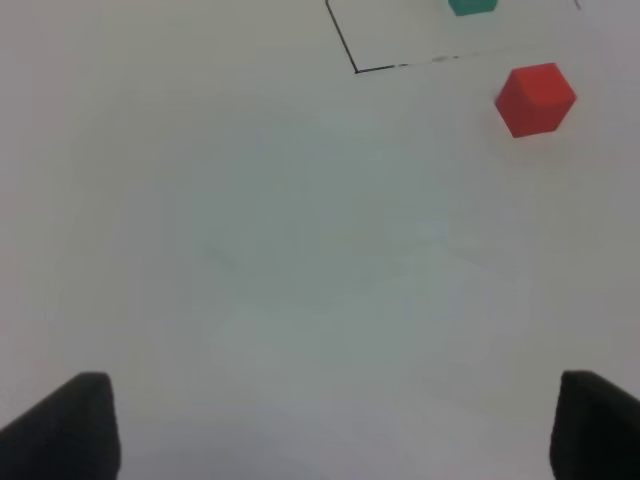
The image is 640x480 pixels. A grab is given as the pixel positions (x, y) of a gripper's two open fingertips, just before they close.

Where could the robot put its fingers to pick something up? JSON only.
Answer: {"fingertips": [[489, 117], [573, 111]]}

